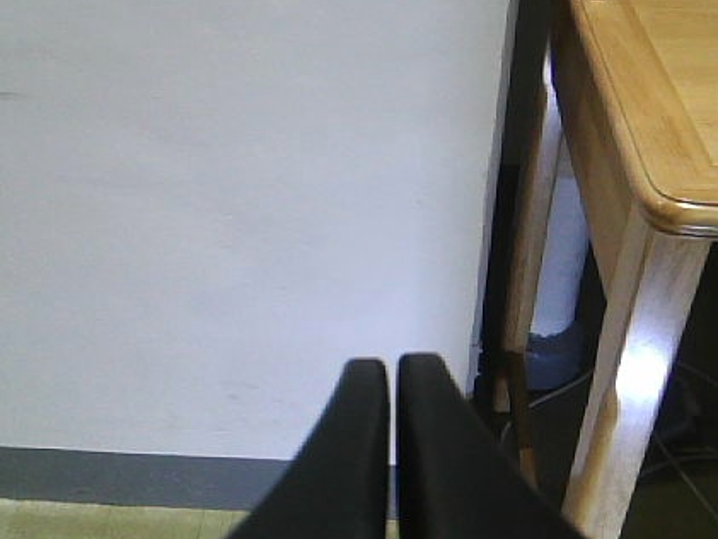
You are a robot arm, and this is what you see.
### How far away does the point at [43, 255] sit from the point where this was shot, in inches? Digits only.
36.2

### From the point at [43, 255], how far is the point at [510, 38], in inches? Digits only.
21.4

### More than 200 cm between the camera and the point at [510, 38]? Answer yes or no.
no

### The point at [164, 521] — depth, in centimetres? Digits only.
115.3

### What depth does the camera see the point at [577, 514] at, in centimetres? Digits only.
70.9

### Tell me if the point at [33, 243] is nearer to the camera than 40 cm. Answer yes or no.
no

